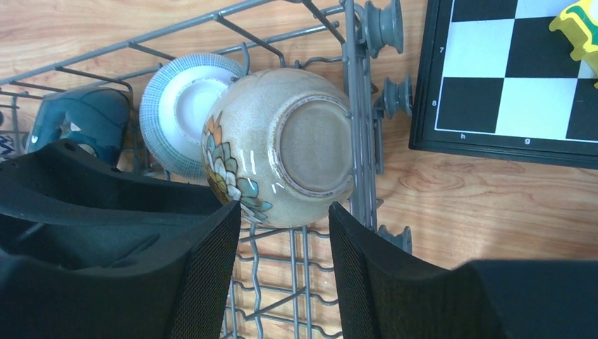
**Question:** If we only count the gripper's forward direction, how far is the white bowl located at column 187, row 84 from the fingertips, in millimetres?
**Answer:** 98

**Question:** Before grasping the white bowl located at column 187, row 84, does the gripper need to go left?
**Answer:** Yes

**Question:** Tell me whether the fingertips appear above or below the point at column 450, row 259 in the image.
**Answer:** Above

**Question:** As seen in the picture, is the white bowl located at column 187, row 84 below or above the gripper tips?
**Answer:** Above

